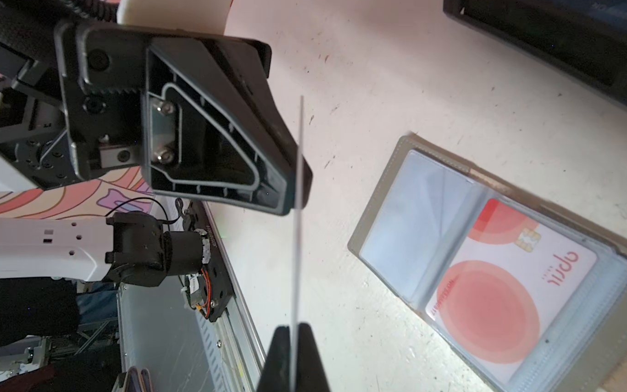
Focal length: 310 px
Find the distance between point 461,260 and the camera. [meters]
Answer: 0.210
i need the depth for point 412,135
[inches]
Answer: 9.9
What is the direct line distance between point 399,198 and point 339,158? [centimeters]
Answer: 8.3
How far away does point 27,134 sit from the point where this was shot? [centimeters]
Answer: 19.2
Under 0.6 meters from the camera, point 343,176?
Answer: Yep
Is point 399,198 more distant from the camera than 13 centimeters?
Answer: Yep
